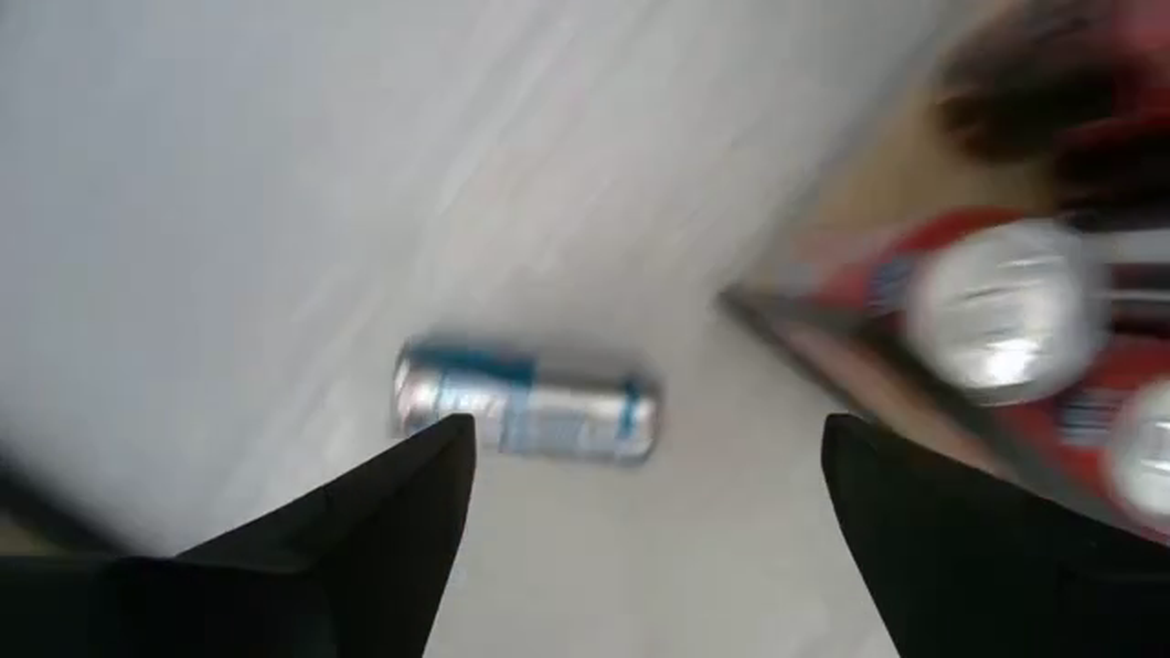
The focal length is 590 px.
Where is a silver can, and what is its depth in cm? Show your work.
Location: (558, 408)
Edges: (396, 385), (658, 420)
Size in pixels = sqrt((658 - 396)**2 + (420 - 385)**2) = 264 px
Actual size ~ 14.4 cm
Distance from the camera = focal length * actual size / size in pixels = 590 * 14.4 / 264 = 32.2 cm
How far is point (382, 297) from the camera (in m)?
0.342
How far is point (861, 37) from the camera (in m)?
0.336
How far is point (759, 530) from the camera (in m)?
0.368
